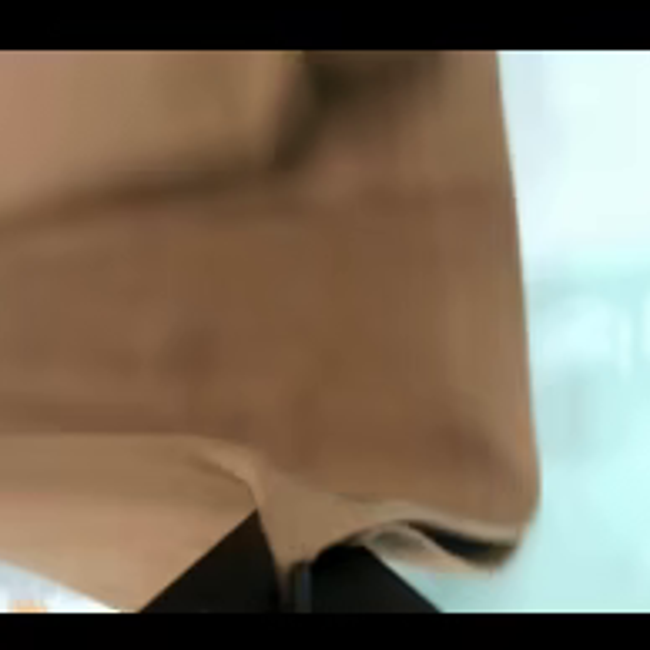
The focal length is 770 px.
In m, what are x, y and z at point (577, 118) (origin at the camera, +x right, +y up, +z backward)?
(0.053, 0.043, -0.169)

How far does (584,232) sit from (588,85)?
0.100 ft

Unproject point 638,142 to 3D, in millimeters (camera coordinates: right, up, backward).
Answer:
(64, 37, -165)

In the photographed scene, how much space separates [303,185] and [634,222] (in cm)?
8.0

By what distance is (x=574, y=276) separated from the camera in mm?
178

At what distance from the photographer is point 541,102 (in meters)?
0.171

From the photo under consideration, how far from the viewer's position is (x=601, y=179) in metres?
0.170

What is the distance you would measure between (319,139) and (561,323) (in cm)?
7.4

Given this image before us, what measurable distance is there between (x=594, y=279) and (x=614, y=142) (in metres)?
0.029

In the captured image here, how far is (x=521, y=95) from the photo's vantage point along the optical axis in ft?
0.565

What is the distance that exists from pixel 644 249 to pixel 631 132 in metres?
0.025

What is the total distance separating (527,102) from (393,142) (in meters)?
0.032

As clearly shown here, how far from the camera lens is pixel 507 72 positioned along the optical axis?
172mm

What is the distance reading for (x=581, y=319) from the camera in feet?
0.590

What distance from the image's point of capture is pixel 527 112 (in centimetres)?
17.2

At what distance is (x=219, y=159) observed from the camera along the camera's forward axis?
0.679ft

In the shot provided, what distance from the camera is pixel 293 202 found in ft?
0.672

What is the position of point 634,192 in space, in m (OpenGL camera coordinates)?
(0.065, 0.028, -0.168)
